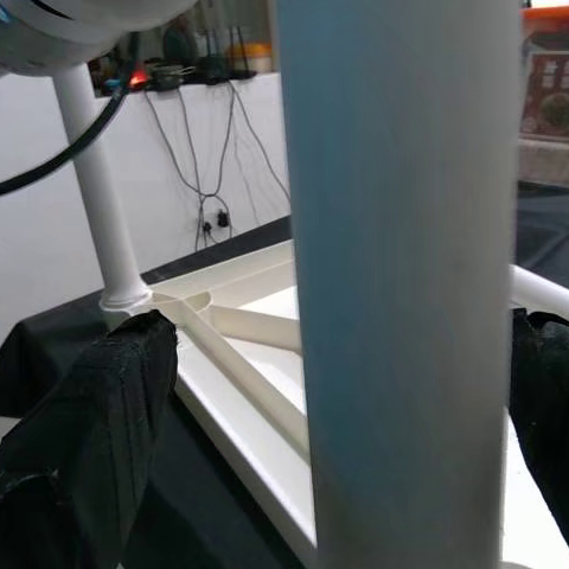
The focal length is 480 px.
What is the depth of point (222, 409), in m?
0.315
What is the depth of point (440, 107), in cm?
6.5
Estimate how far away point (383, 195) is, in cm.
6.9
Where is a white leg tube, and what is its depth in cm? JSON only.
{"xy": [400, 88], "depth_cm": 6.4}
